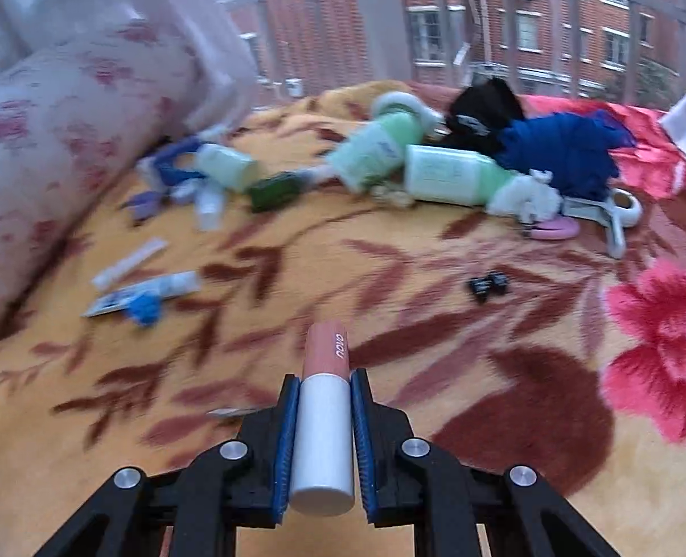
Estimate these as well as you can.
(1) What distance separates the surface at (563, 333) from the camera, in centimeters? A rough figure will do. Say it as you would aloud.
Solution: eighteen centimetres
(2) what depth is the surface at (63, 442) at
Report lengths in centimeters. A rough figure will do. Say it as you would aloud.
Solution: sixteen centimetres
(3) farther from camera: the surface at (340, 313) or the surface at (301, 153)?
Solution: the surface at (301, 153)
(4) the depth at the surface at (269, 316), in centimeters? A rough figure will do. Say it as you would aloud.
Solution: twenty-three centimetres
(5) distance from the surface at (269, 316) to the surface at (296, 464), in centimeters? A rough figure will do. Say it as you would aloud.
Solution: fifteen centimetres
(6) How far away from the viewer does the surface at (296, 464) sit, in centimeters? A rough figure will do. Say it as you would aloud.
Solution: eight centimetres
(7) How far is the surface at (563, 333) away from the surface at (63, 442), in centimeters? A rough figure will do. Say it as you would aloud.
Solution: thirty-four centimetres
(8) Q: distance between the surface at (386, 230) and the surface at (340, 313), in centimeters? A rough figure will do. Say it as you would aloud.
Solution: eight centimetres
